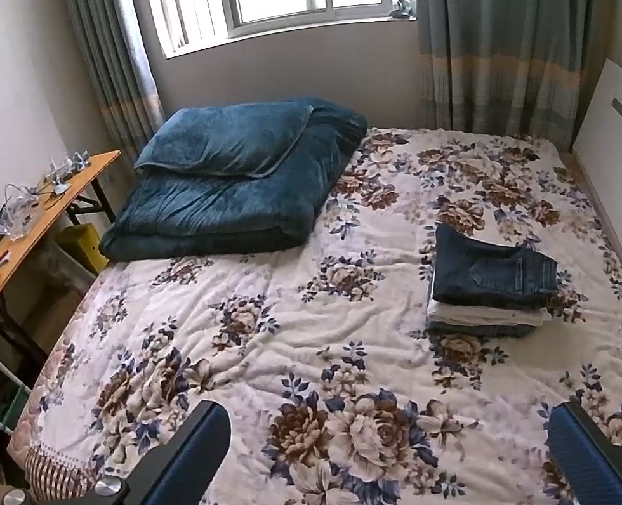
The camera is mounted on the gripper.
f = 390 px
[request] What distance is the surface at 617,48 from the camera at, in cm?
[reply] 106.8 cm
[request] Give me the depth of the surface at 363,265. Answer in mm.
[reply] 1039 mm
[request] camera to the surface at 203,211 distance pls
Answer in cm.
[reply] 120.8 cm
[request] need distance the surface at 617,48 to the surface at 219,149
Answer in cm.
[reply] 160.6 cm
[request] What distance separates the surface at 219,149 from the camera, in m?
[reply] 1.275 m
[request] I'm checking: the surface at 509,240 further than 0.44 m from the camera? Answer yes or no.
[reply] yes
